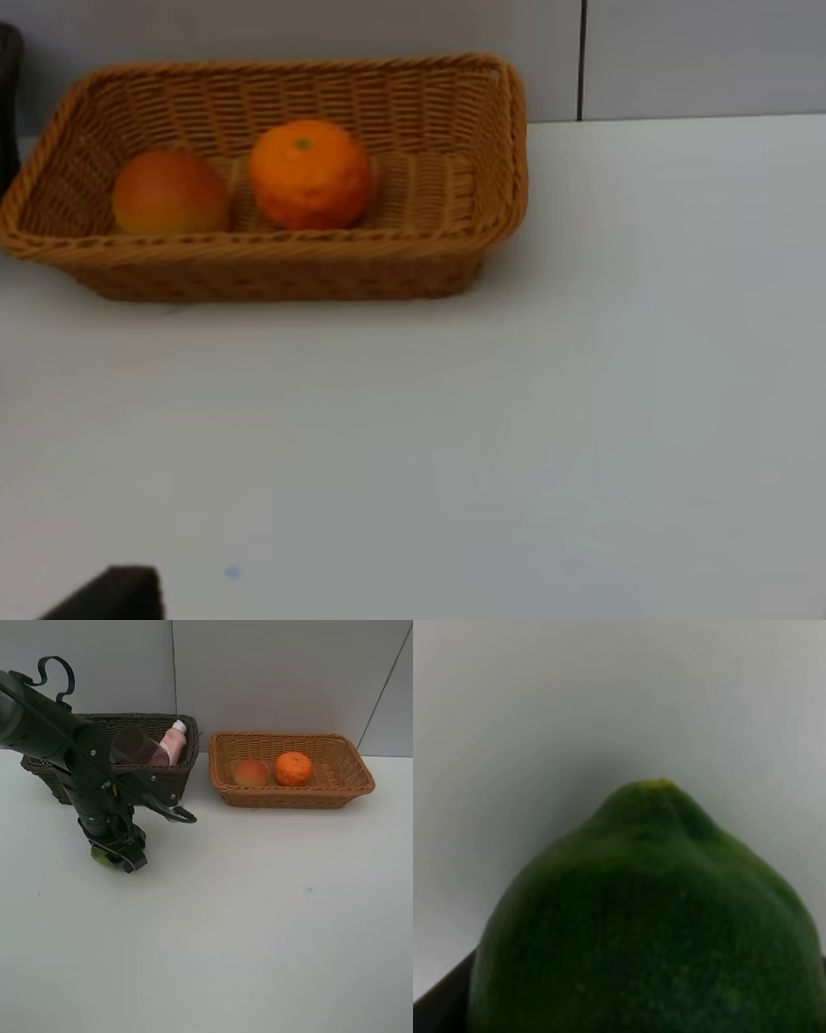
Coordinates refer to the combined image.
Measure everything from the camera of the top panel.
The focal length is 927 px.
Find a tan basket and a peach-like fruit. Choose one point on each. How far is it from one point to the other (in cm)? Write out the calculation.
Tan basket: at (269, 275), depth ≈ 53.4 cm
Peach-like fruit: at (170, 191), depth ≈ 55.1 cm
Offset across the image ≈ 8.0 cm
Depth offset = 55.1 − 53.4 = 1.7 cm
Straight-line distance = √(offset across the image² + depth offset²) = √(8.0² + 1.7²) = 8.2 cm
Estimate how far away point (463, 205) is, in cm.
61.9
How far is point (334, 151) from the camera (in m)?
0.56
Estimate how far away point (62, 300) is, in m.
0.57
